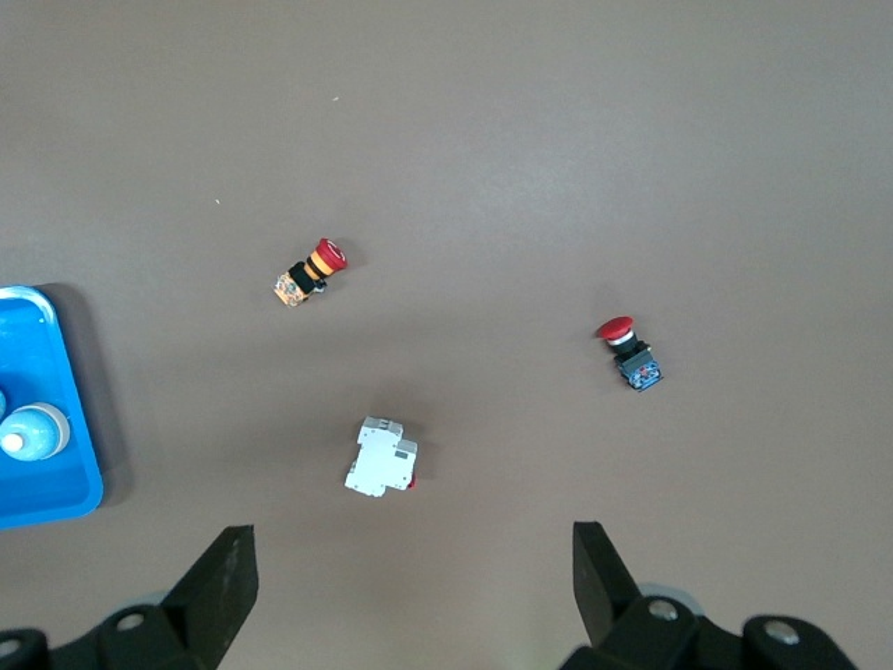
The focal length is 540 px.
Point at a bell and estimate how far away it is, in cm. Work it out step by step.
Location: (35, 432)
Edge pixels: (34, 405), (34, 461)
Span in the image = 461 − 405 = 56 px
Real span ≈ 6.1 cm
Depth = focal length × real span / span in the image = 540 × 6.1 / 56 = 58.8 cm
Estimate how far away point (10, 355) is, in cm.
60.4
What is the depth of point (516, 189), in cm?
57.5
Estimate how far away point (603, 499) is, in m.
0.633
